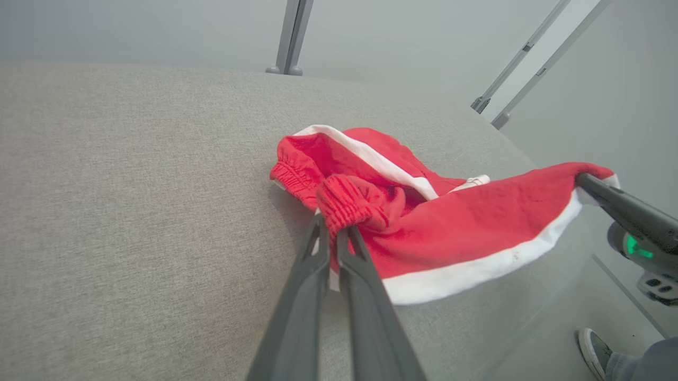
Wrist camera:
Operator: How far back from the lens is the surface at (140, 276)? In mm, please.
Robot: 172 mm
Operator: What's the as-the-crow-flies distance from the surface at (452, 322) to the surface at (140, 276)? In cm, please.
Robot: 26.1 cm
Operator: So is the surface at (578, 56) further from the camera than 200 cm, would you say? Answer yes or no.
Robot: no
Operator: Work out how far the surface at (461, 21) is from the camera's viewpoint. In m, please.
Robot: 0.836 m
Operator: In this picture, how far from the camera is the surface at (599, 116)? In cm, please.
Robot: 89.5 cm
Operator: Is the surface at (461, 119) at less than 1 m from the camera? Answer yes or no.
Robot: yes
